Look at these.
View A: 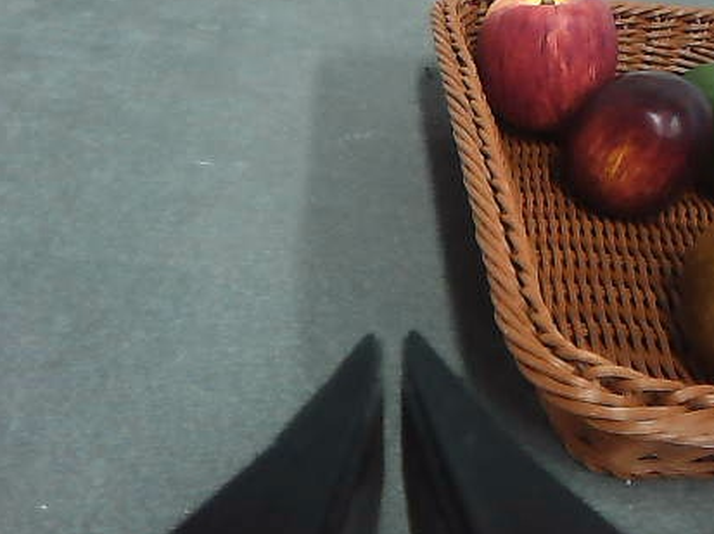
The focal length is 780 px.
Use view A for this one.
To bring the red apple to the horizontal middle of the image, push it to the left.
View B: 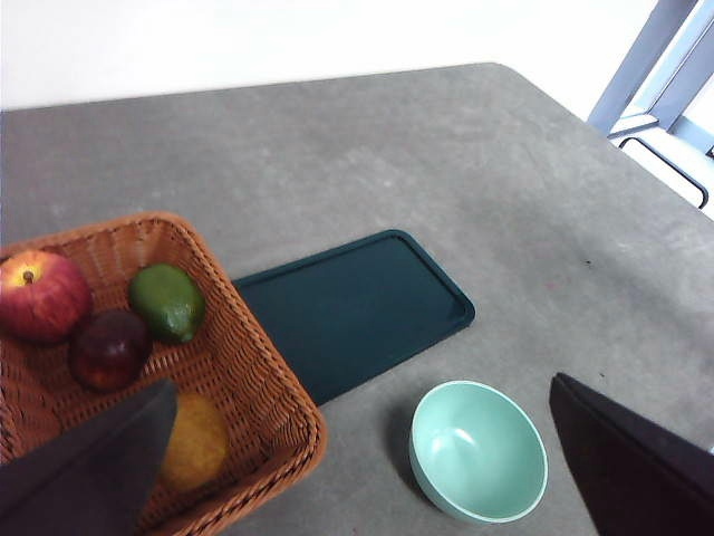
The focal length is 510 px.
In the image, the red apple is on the left.
